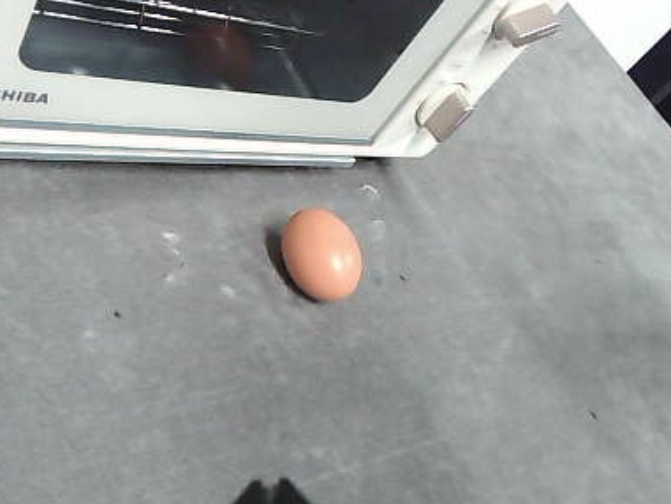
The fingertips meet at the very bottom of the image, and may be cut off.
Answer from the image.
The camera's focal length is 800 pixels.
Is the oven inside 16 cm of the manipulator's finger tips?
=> no
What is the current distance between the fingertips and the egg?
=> approximately 34.3 cm
